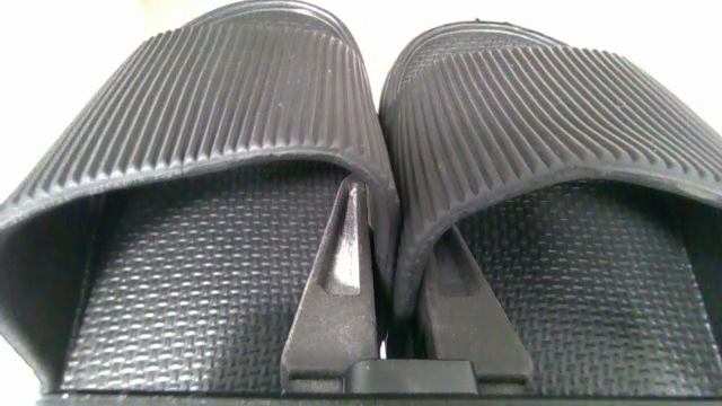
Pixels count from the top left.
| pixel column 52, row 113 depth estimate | 0.27m |
